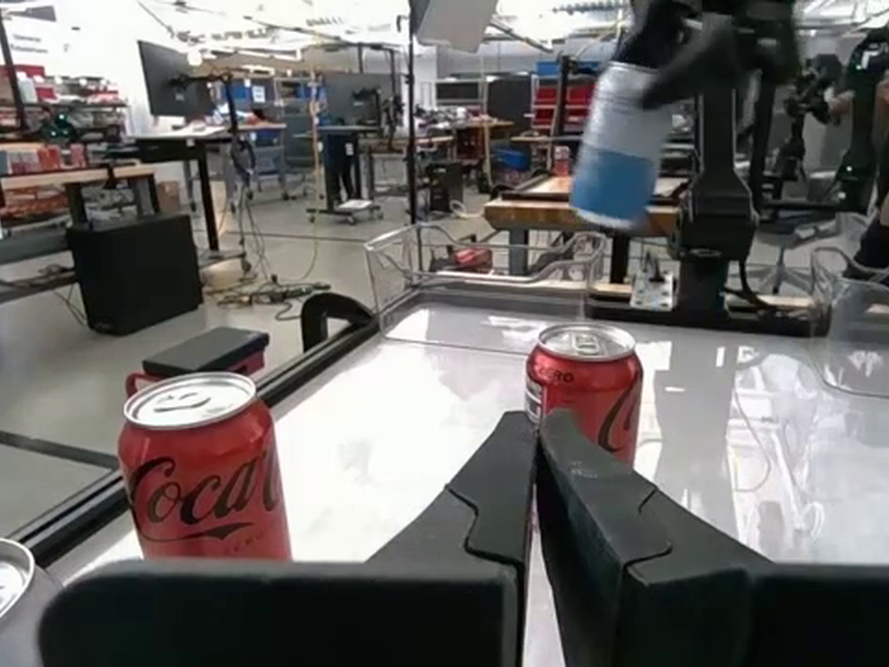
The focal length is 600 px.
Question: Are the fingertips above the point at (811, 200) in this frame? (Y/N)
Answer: N.

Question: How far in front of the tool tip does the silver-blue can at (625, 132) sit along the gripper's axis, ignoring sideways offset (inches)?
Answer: Roughly 15.0 inches.

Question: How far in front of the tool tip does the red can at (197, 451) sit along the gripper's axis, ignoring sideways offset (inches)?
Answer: Roughly 4.8 inches.

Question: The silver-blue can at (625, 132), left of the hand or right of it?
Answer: Right.

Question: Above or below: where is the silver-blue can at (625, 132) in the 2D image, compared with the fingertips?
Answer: Above.

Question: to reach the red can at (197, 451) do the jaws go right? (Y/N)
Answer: N.

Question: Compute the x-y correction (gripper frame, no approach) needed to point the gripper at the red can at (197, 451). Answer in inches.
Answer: 5.1 inches to the left, then 2.9 inches down.

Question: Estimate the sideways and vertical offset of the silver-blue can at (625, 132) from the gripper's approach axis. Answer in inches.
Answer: 3.7 inches to the right, then 1.9 inches up.

